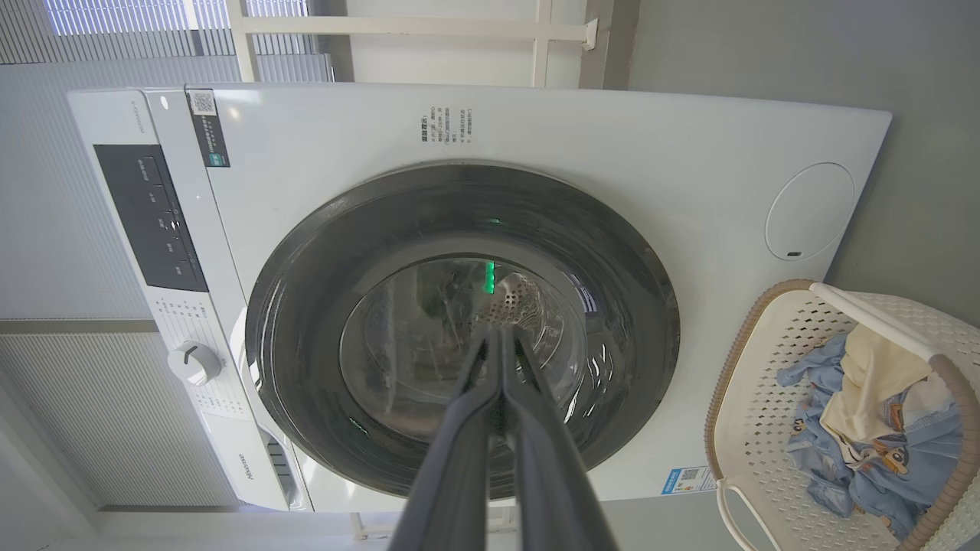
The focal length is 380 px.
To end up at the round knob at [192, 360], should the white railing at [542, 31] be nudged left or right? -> left
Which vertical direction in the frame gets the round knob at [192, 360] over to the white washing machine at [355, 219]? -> up
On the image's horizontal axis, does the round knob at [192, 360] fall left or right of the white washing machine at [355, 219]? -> left
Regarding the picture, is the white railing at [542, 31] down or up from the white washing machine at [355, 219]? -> up
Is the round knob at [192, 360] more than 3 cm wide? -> Yes.
